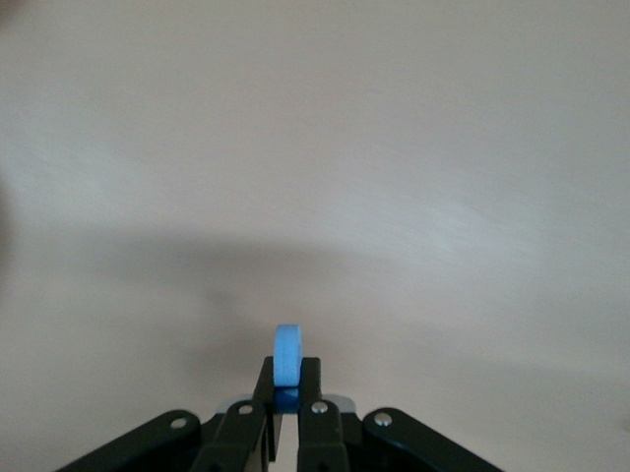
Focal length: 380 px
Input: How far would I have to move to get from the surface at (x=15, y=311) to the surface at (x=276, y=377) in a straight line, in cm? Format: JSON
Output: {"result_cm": 22.8}
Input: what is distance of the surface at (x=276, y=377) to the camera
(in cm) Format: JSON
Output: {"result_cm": 13.6}
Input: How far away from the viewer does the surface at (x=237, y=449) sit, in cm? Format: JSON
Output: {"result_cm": 9.1}
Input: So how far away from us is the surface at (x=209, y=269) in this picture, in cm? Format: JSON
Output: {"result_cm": 25.4}
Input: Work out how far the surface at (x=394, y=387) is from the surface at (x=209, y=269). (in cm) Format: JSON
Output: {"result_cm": 14.5}
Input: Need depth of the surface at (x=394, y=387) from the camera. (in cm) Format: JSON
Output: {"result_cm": 24.9}
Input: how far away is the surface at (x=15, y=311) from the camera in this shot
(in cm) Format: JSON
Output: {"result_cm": 25.9}
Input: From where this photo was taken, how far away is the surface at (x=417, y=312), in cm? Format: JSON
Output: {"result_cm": 24.9}
